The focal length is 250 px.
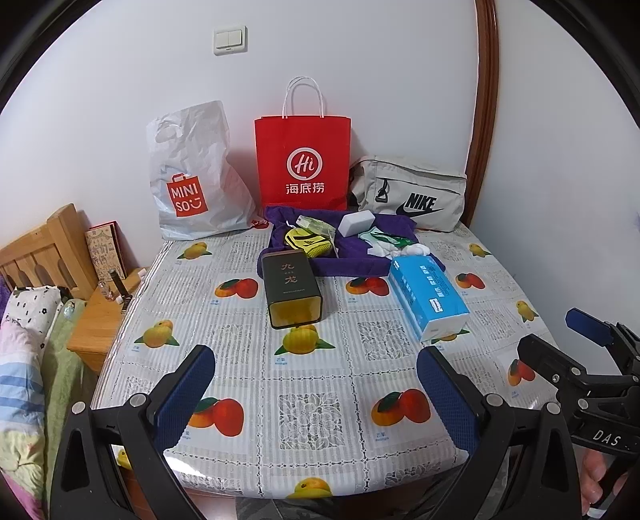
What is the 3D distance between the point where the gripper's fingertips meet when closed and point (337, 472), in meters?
0.21

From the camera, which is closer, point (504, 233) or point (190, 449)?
point (190, 449)

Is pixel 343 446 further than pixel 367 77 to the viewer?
No

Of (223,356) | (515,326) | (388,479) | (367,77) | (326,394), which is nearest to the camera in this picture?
(388,479)

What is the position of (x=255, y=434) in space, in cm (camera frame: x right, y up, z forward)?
(-7.5, -19.2, 25.2)

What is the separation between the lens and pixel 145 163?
55.7cm

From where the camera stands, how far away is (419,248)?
44.8 cm

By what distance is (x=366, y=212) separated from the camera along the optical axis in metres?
0.58

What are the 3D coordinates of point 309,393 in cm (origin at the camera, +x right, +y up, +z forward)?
(-0.8, -15.2, 30.0)

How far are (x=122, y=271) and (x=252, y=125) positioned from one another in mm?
676

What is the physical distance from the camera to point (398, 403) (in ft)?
0.94

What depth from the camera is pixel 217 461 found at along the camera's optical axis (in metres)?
0.22

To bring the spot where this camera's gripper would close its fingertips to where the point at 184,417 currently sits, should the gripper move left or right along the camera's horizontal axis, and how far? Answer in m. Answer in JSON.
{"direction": "left", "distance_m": 0.051}

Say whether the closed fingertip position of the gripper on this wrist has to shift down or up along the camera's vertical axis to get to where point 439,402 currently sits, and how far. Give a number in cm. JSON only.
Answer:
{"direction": "down", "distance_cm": 1.8}

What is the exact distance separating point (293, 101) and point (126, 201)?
618mm

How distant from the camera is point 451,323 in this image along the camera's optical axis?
0.35 meters

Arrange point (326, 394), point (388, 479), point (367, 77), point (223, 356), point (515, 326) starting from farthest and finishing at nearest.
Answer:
point (367, 77) → point (515, 326) → point (223, 356) → point (326, 394) → point (388, 479)

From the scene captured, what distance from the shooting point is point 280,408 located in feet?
0.92

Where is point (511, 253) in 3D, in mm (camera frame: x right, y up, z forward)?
(642, 78, 616)

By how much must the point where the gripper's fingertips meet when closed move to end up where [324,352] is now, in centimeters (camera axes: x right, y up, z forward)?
(1.2, -7.5, 22.0)

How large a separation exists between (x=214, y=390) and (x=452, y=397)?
0.31 m

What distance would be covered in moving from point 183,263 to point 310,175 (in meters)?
0.37

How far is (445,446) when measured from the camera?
229mm

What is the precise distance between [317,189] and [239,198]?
19.8 cm

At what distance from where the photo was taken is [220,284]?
45.4 centimetres

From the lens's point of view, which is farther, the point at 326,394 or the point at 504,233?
the point at 504,233

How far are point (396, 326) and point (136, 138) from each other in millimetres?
842
